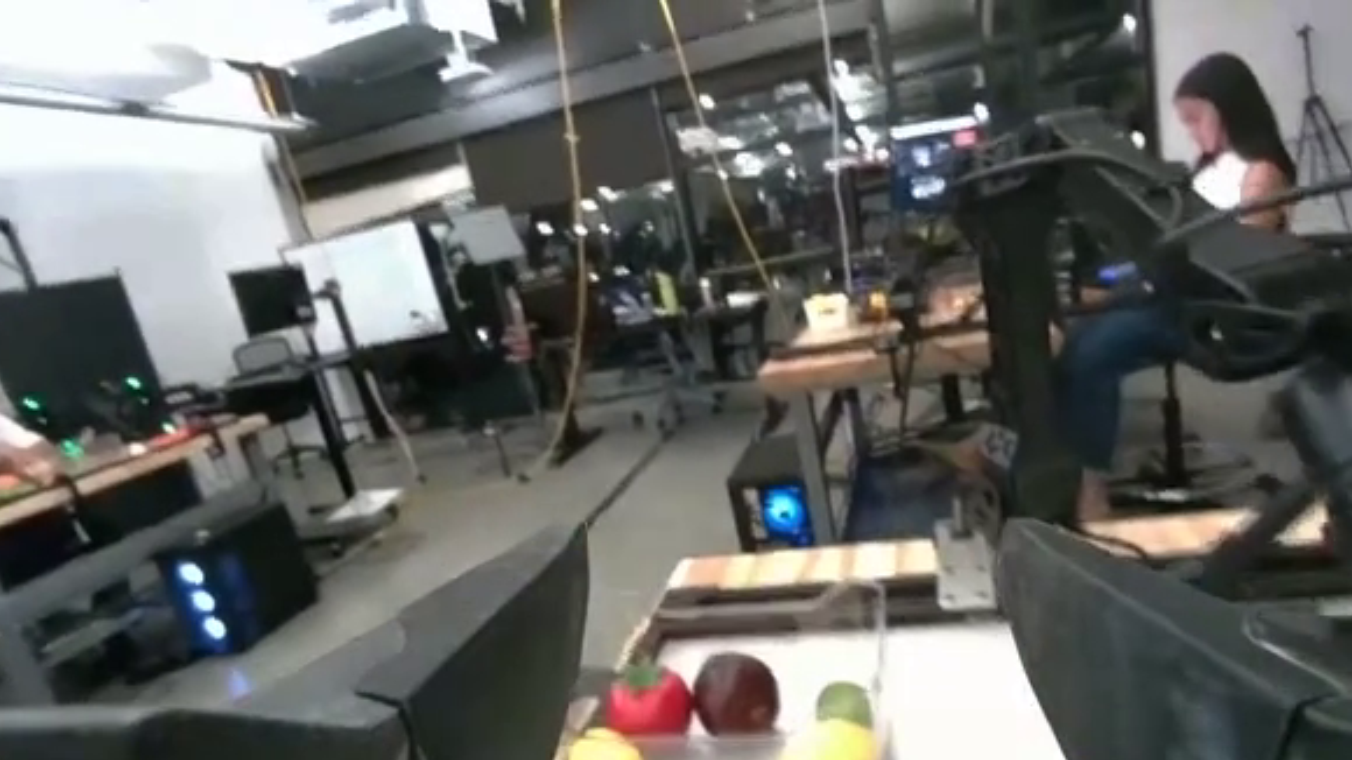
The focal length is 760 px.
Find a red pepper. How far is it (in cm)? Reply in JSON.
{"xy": [649, 702], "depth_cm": 58.0}
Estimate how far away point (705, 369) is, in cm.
484.9
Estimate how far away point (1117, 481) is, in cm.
254.4
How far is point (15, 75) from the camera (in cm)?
313.8
